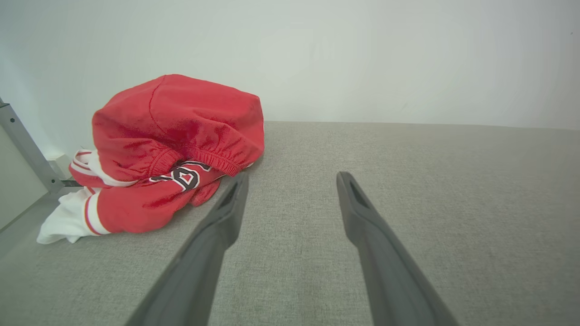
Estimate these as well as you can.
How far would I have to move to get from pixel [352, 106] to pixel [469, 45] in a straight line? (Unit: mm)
315 millimetres.
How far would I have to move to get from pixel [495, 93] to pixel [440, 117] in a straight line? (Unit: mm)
150 millimetres.
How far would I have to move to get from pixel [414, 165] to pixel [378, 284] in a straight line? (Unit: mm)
289 millimetres.
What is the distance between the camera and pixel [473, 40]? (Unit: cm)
51.2 centimetres.
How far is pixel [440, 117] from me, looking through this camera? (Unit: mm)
617 millimetres.
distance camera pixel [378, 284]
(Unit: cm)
6.3 centimetres.
